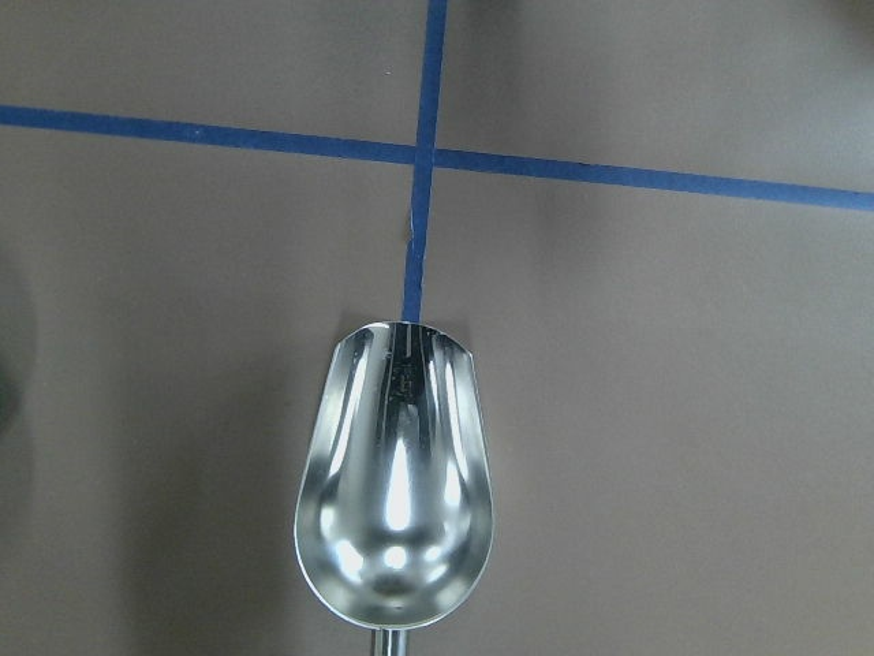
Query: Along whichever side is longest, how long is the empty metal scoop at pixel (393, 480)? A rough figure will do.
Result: 0.15 meters
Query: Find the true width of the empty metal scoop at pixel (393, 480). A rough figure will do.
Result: 0.09 meters
